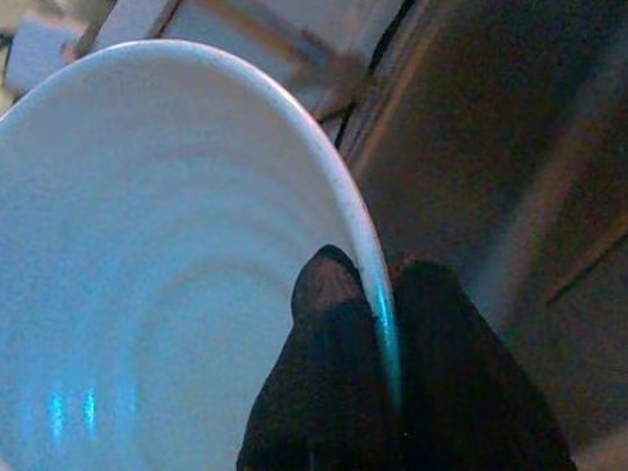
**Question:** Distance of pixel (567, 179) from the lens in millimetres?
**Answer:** 439mm

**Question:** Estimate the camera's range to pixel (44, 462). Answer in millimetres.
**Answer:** 163mm

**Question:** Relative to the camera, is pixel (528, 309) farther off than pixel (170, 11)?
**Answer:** No

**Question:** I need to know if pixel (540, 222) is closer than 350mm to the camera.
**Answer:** No

